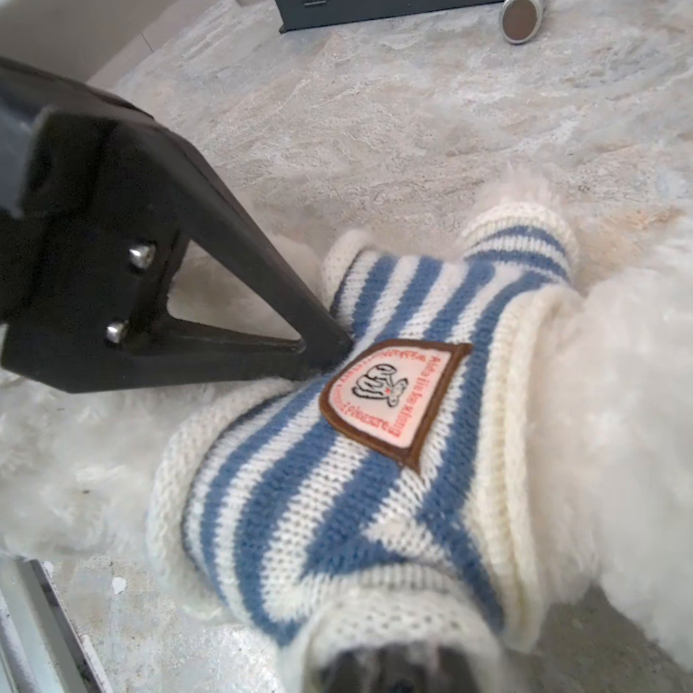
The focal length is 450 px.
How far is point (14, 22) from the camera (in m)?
0.095
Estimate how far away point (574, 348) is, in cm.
11.2
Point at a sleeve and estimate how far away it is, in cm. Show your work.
Pixel: (522, 236)
Edge pixels: (468, 224), (576, 248)
Apparent span = √((576 - 468)² + (248 - 224)²) = 111 px
Real span ≈ 4.3 cm
Distance from the camera = focal length · real span / apparent span = 450 · 4.3 / 111 = 17.4 cm
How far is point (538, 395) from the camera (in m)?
0.108
